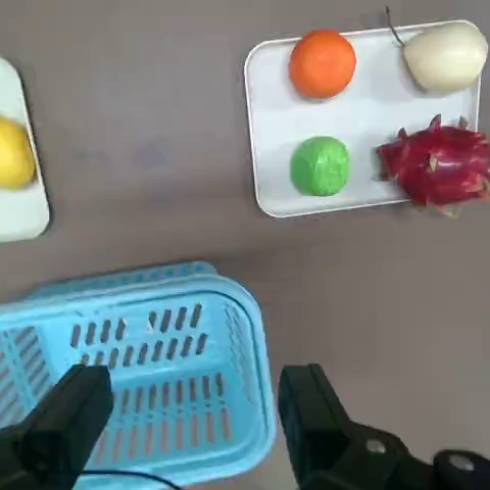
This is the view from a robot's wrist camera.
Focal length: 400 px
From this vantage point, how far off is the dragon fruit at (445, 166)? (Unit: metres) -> approximately 0.453 m
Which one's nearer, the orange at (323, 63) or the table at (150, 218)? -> the orange
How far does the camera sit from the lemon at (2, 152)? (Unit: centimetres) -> approximately 43.7 cm
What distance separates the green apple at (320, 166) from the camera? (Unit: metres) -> approximately 0.460 m
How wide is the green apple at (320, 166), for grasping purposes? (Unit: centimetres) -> approximately 7.6 cm
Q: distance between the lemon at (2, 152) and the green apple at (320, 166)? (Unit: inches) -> approximately 14.2 in
